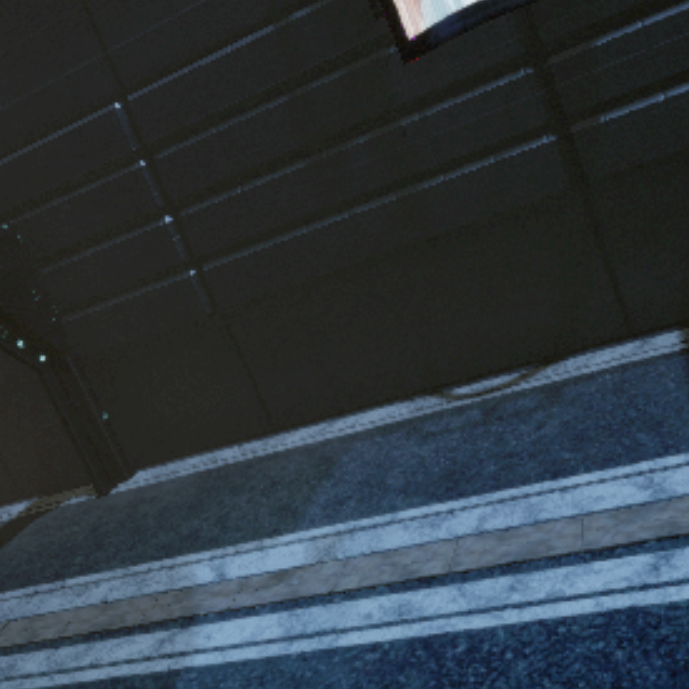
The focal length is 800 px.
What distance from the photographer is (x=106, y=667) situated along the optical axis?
8453mm

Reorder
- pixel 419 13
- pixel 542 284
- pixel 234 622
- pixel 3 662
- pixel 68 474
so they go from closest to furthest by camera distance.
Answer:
1. pixel 234 622
2. pixel 3 662
3. pixel 419 13
4. pixel 542 284
5. pixel 68 474

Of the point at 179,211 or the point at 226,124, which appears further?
the point at 179,211

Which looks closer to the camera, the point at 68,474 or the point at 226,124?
the point at 226,124

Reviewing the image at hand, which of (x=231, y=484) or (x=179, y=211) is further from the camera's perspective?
(x=179, y=211)

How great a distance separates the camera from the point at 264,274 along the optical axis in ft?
41.1

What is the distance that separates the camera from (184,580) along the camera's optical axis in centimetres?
973

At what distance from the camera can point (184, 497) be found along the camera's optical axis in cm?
1250

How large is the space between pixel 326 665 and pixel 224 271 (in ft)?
23.6

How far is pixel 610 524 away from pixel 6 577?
30.3ft

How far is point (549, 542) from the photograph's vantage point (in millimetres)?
7315

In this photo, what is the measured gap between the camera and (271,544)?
9.64 meters

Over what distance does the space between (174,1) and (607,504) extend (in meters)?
9.19

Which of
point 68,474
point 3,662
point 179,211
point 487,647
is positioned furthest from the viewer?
point 68,474

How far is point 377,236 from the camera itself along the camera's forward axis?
461 inches

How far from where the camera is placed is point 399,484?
32.2 feet

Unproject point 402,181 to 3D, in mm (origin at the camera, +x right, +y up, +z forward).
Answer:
(824, 2343, 11363)

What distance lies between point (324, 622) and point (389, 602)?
2.13 ft

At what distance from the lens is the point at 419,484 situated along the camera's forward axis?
31.4ft

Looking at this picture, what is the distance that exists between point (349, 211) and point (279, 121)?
165 centimetres

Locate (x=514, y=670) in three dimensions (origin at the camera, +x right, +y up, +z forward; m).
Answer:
(1.26, -2.39, 5.98)

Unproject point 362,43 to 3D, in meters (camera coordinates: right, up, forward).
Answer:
(0.24, 4.13, 10.82)

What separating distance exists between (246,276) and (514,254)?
417 cm
